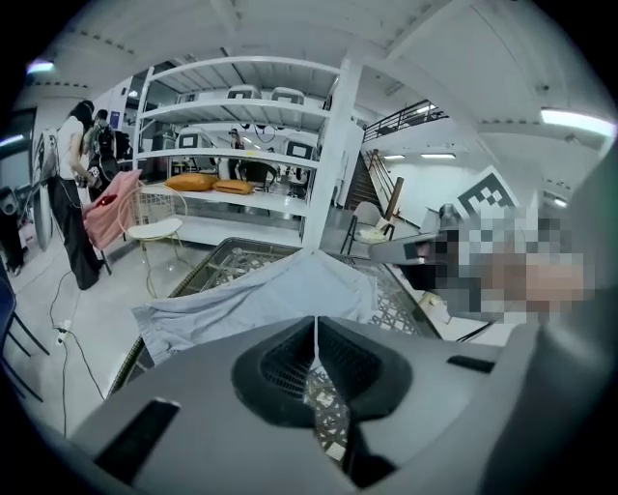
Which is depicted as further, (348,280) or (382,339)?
(348,280)

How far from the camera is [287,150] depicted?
1196mm

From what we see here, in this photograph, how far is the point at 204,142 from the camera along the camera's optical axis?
107.2 cm

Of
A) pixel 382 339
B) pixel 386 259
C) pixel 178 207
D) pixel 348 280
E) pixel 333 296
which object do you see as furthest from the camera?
pixel 178 207

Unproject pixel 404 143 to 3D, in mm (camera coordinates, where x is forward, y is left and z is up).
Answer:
(3764, -3082, 3438)

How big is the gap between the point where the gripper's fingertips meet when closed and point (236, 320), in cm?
20.4

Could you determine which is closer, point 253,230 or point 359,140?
point 253,230

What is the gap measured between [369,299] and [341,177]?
3914 millimetres

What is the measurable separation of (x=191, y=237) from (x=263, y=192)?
926 millimetres

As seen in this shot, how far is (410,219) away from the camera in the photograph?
4157 mm

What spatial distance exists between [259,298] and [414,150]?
5.818m

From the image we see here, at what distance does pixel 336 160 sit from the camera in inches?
57.54

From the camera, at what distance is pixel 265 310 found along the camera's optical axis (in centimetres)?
26.6

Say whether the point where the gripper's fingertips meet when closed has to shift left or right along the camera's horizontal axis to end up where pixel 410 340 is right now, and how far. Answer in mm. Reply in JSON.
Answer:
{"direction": "right", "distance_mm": 43}

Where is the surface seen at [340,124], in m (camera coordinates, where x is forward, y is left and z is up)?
(1.276, -0.310, 1.314)

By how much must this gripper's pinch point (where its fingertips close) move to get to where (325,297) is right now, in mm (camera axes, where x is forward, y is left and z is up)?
(227, -27, -67)

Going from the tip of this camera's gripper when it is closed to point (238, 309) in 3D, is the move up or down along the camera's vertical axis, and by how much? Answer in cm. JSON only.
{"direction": "down", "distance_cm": 6.9}

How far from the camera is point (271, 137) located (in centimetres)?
149.7

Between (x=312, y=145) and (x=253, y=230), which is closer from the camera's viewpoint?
(x=312, y=145)

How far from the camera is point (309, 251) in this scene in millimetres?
511

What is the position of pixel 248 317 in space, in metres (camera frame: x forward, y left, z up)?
(0.243, 0.116, -0.132)

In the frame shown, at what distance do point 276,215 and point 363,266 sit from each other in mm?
1692

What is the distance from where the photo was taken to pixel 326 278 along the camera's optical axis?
0.404 metres

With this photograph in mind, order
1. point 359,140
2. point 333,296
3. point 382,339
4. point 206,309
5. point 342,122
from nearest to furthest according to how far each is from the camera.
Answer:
point 382,339, point 206,309, point 333,296, point 342,122, point 359,140

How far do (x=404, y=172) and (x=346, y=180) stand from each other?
2.758 metres

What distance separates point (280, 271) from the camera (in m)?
0.386

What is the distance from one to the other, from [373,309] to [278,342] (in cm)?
32.0
